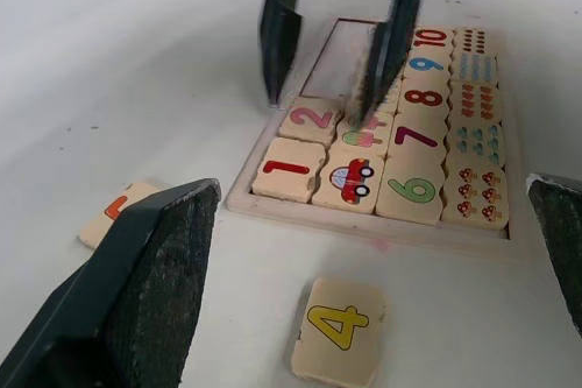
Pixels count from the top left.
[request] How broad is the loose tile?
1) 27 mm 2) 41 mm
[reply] 1
